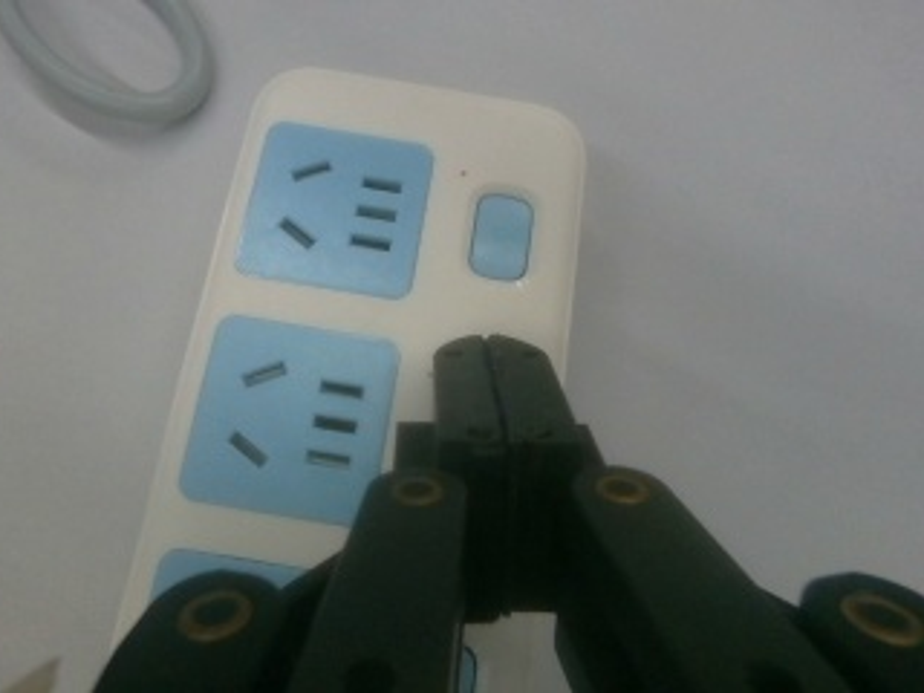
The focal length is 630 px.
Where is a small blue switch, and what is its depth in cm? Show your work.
Position in the image: (503, 235)
Edges: (475, 233), (529, 240)
Size in pixels = √((529 - 475)² + (240 - 233)²) = 54 px
Physical size ≈ 1.1 cm
Depth = focal length × physical size / size in pixels = 630 × 1.1 / 54 = 12.8 cm
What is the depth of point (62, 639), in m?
0.129
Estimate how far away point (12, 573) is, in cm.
13.1
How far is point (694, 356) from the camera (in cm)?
15.2
